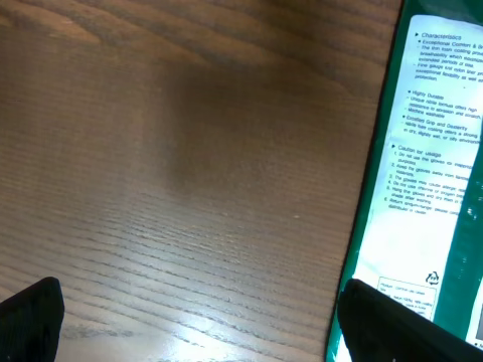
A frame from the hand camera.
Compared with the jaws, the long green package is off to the right.
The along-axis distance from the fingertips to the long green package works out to 8.3cm.
